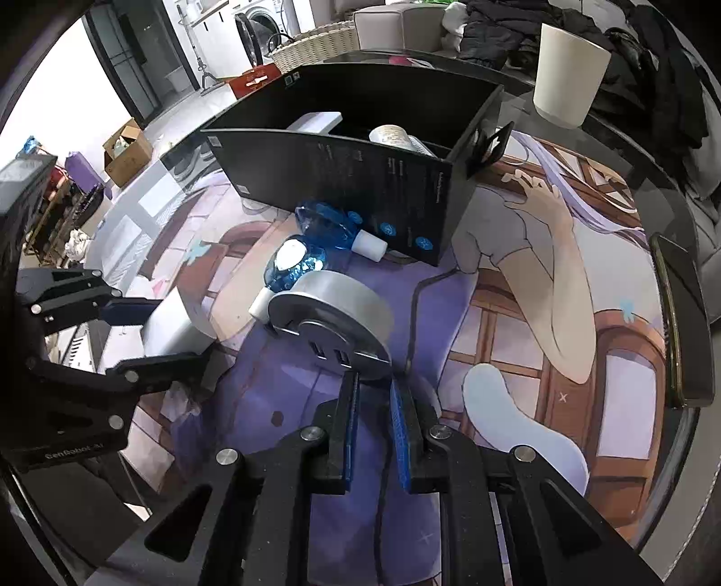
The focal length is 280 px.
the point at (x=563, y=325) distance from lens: 13.5 centimeters
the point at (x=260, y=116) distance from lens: 17.0 centimeters
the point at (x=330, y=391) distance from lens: 13.6 centimeters
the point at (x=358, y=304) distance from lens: 10.4 centimeters
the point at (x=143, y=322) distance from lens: 13.7 centimeters
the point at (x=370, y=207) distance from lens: 13.5 centimeters
